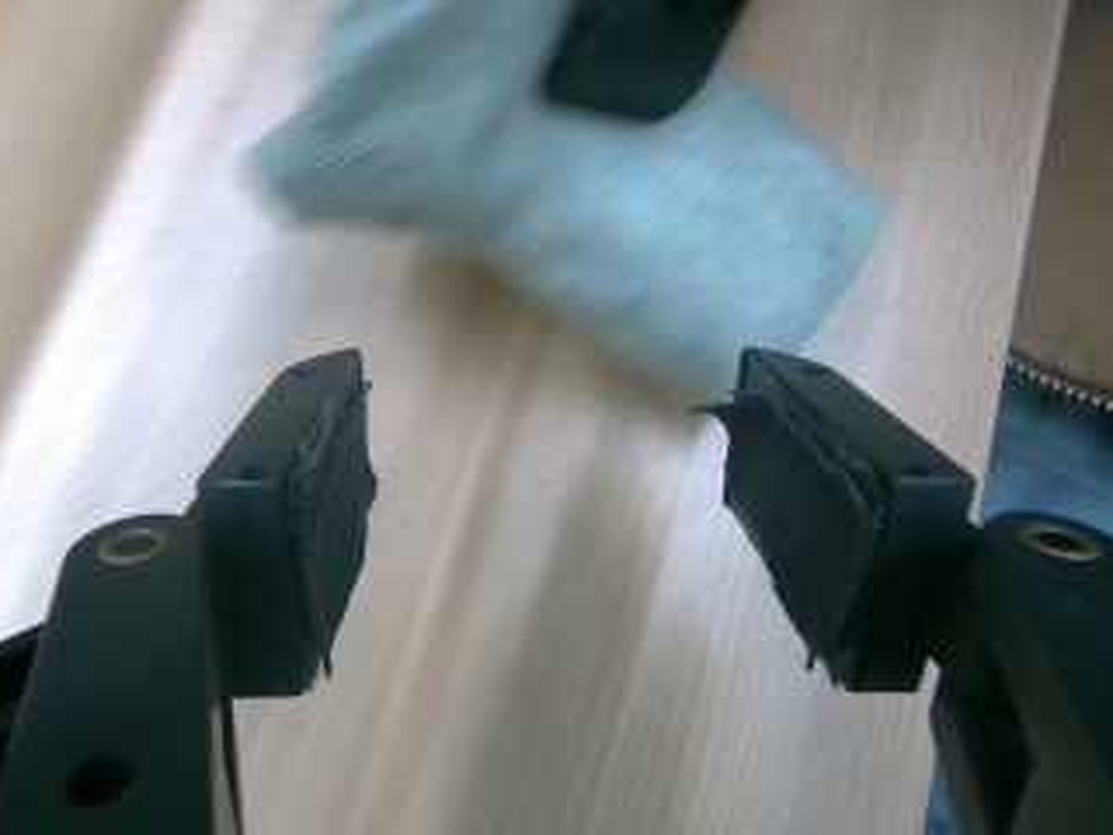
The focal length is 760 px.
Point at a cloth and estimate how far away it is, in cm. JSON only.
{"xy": [683, 224], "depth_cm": 12.4}
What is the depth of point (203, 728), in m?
0.05
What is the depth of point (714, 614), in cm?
13.2
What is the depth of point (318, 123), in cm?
9.9
